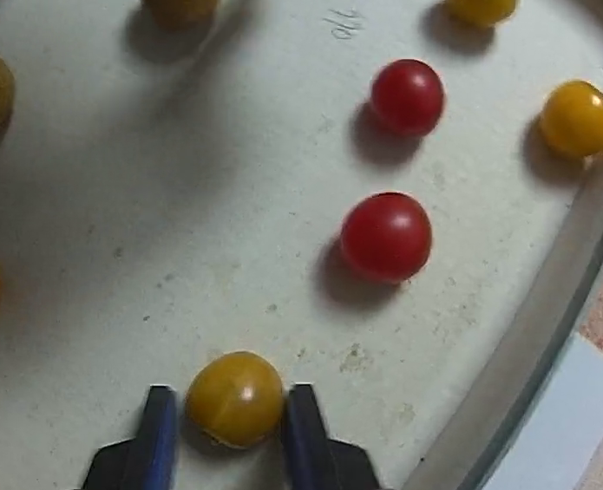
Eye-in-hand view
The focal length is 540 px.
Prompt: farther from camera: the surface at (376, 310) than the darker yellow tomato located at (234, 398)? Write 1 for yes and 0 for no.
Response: 1

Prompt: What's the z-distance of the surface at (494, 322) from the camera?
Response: 13.3 cm.

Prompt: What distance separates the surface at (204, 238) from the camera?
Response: 13.3 cm.

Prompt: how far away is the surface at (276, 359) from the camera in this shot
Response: 12.8 cm.

